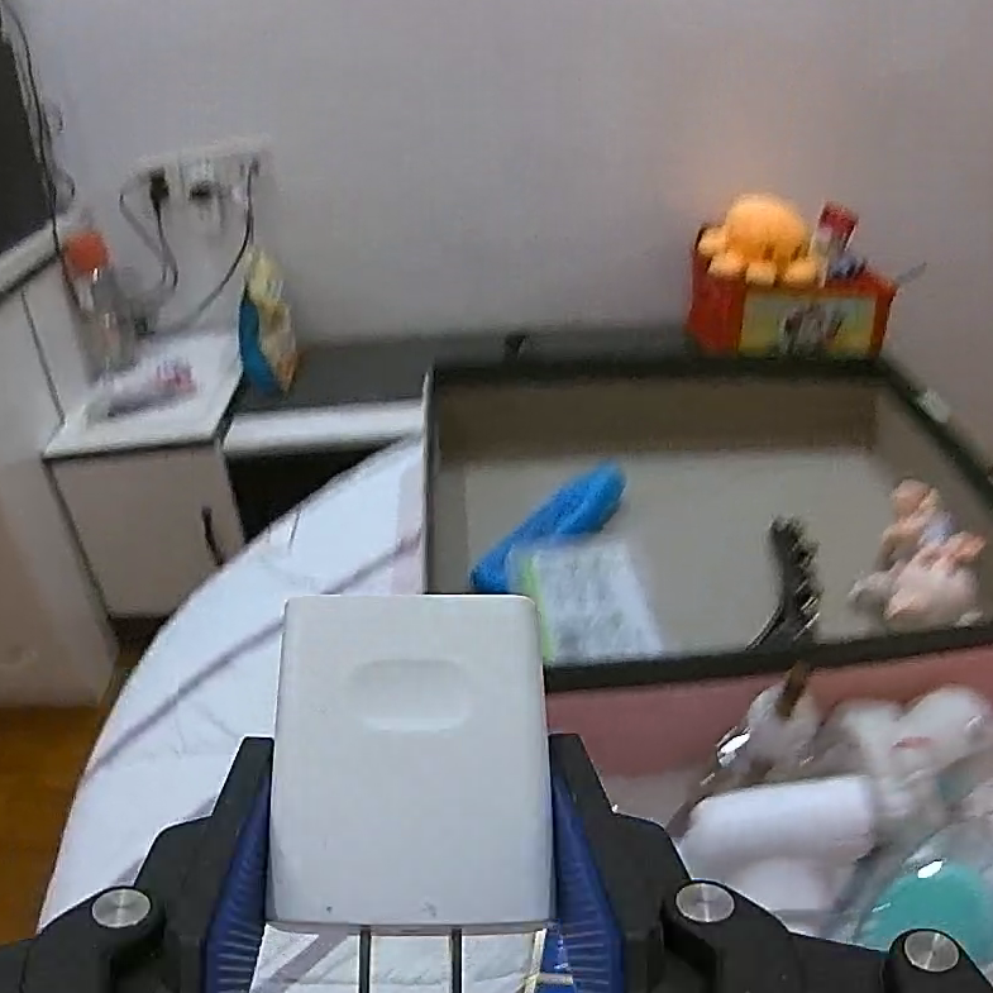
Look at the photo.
Q: How far does the camera sit from the white charger block located at <410, 720>? No need to be exact.
A: 4 in from the camera.
